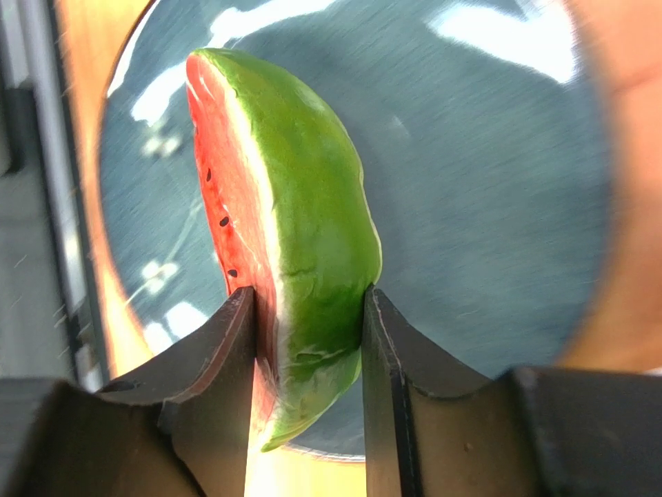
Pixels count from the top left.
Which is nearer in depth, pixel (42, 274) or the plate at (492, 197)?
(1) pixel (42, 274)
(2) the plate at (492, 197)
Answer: 2
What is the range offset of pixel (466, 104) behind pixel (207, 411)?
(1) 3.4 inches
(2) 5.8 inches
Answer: 1
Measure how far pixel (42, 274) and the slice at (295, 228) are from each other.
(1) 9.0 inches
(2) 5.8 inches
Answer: 1
